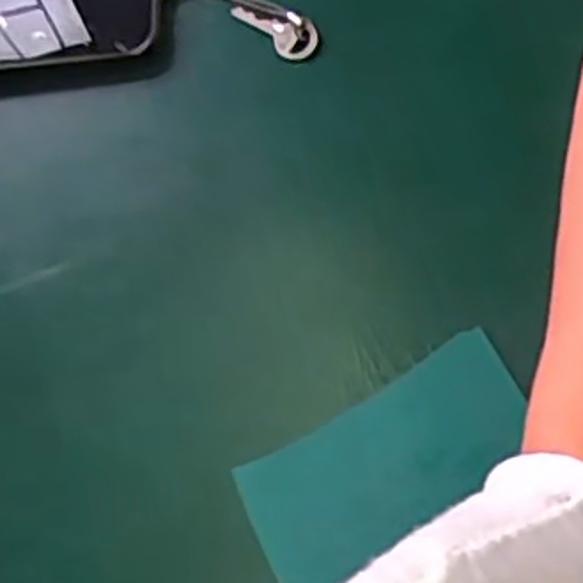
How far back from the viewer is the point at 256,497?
1.116 ft

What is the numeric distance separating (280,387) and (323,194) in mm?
75

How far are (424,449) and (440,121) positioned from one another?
0.13 metres

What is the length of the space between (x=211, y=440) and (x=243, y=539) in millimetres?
36

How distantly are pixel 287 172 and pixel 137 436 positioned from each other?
0.364ft

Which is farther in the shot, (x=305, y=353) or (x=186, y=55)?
(x=186, y=55)

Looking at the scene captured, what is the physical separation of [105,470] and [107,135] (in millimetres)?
130

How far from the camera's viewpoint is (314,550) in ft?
1.07

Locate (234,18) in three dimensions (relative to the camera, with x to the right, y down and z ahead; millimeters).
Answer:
(-23, -112, 407)

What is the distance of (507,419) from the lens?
33.7 cm

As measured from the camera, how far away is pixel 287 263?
0.37 meters

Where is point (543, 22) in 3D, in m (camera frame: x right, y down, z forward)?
(0.101, -0.109, 0.386)

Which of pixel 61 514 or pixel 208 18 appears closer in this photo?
pixel 61 514

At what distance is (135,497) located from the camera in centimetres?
35.1

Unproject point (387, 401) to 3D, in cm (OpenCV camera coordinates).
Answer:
(3.3, 3.8, 34.5)

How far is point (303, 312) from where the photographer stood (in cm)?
36.1

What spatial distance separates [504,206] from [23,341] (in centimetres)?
18.1

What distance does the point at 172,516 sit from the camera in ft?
1.14

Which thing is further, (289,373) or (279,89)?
(279,89)

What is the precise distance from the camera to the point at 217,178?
384 mm

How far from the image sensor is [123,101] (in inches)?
15.79
